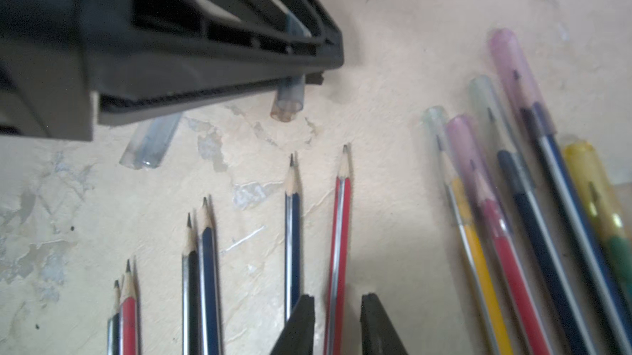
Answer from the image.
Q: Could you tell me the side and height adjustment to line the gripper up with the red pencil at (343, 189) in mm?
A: 2 to the right, then 32 up
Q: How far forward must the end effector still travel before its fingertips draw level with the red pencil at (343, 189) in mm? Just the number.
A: 36
